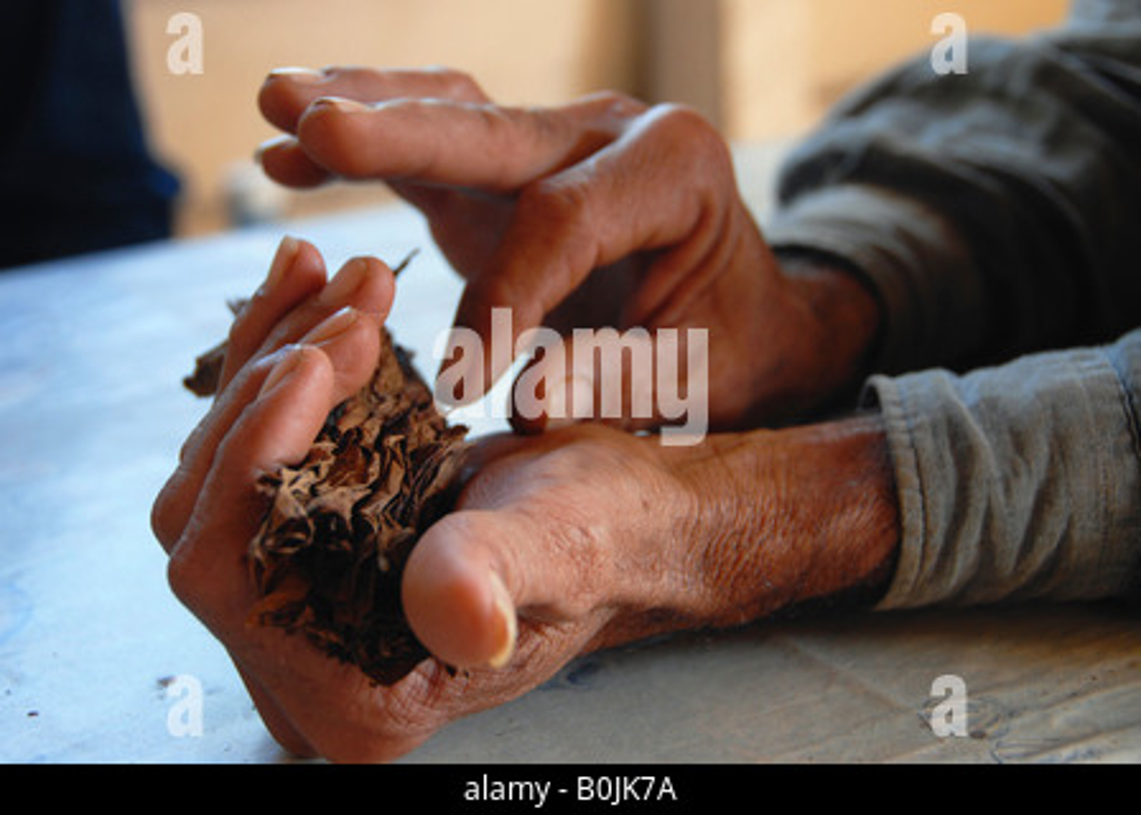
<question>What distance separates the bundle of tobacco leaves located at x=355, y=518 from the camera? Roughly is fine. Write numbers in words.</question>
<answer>forty-four centimetres</answer>
